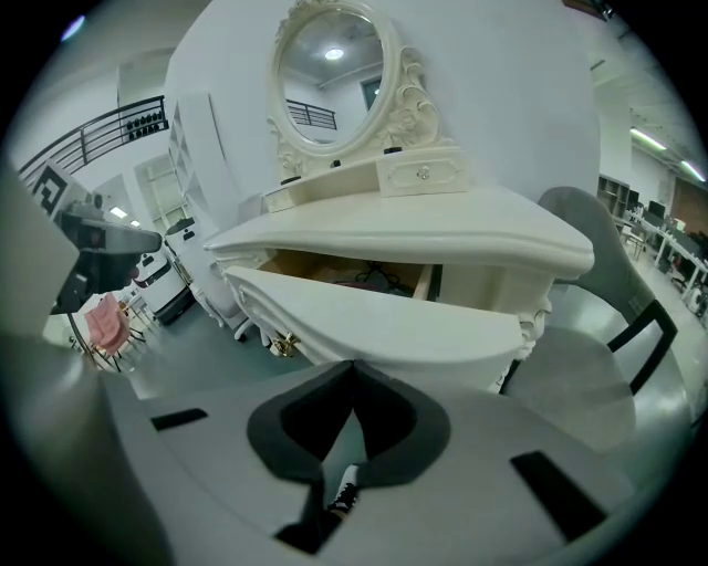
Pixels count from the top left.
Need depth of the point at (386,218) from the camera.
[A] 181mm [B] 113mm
[A] 181mm
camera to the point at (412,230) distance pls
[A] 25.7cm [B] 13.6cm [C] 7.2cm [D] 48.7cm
[B] 13.6cm
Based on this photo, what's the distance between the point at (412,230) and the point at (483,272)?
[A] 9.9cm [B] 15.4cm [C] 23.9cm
[A] 9.9cm
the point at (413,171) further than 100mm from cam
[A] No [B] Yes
[B] Yes
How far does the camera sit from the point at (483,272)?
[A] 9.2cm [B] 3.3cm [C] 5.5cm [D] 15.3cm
[D] 15.3cm
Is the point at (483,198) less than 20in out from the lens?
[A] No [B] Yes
[B] Yes
